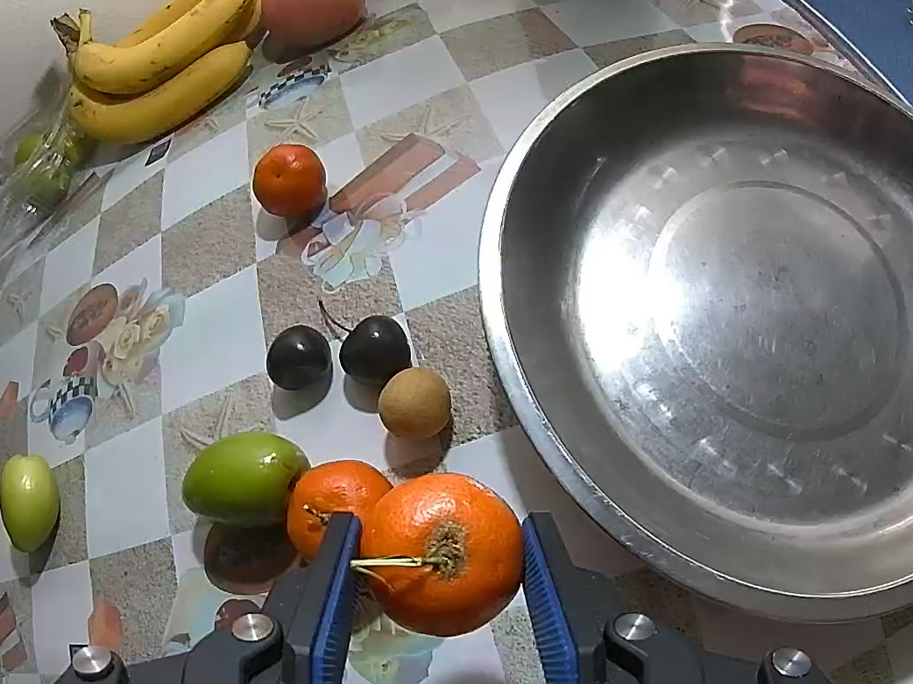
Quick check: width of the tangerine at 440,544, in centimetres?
3.4 centimetres
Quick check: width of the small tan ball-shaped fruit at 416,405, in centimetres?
2.5 centimetres
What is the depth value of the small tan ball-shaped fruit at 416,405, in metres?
0.183 metres
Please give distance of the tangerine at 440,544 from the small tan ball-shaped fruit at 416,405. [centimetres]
8.3 centimetres
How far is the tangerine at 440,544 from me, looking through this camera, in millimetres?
104 millimetres
